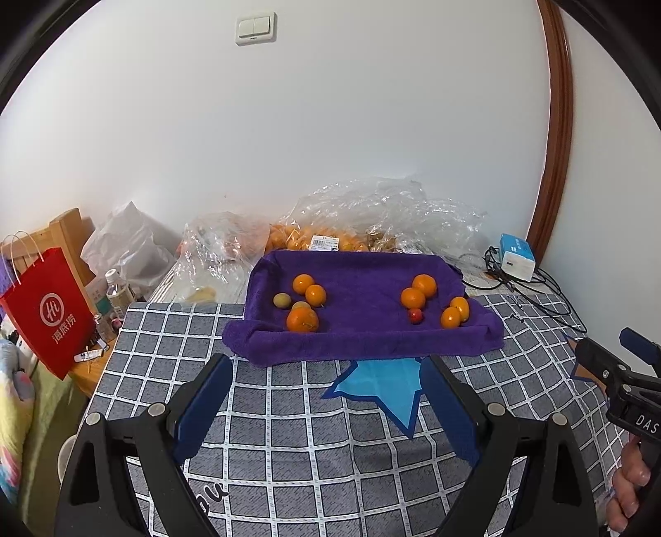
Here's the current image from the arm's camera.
the small red tomato at (415, 316) depth value - 13.7 inches
the point at (314, 334) depth value - 11.5 inches
the point at (464, 137) depth value - 18.1 inches
the purple towel at (364, 335) depth value - 11.6 inches
the point at (295, 378) depth value - 11.2 inches
the point at (220, 444) depth value - 8.0 inches
